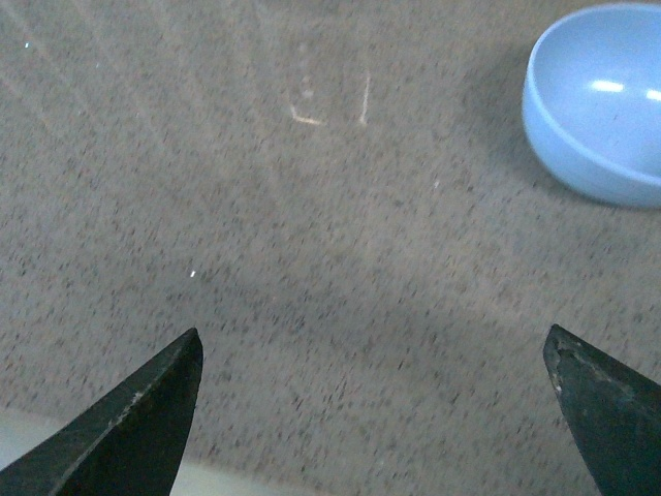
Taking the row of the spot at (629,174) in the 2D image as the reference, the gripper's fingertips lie below it.
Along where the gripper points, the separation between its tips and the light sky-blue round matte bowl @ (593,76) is 21.9 cm.
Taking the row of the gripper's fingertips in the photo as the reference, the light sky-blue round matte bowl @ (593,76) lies above it.
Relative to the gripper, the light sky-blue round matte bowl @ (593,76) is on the right.
